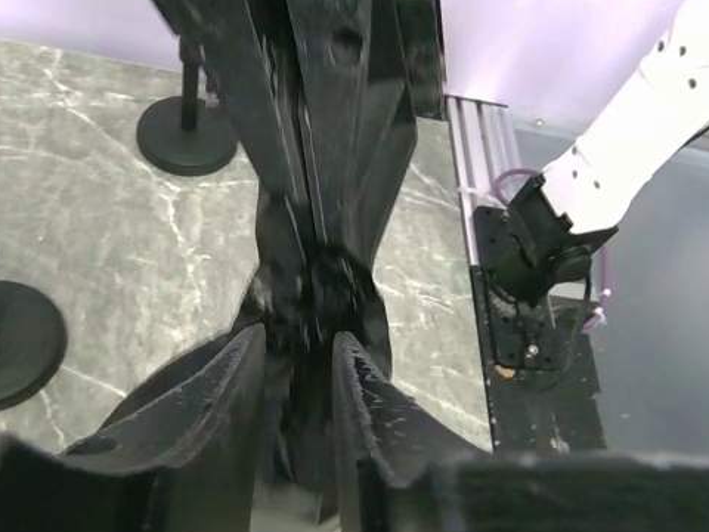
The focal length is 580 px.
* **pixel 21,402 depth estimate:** 17.4 inches
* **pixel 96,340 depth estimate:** 19.2 inches
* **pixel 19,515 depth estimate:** 1.5 inches
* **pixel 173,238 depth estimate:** 22.1 inches
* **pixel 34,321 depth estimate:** 18.4 inches
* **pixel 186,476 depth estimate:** 2.8 inches
